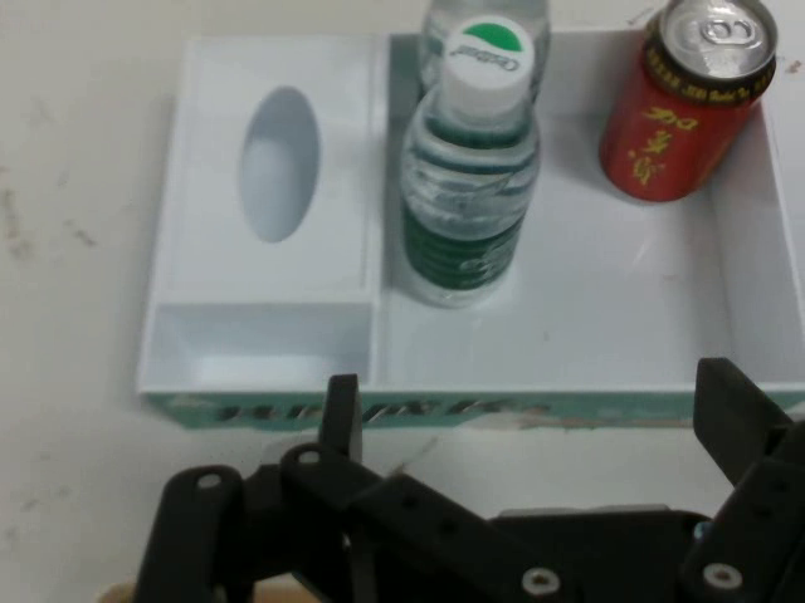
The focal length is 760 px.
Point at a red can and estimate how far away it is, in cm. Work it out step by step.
Position in the image: (686, 106)
Endpoints: (633, 72), (748, 120)
Size in the image = sqrt((748 - 633)**2 + (120 - 72)**2) = 125 px
Actual size ~ 6.1 cm
Depth = focal length * actual size / size in the image = 760 * 6.1 / 125 = 37.1 cm
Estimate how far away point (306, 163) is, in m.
0.389
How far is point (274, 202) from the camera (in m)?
0.378
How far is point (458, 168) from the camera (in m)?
0.319
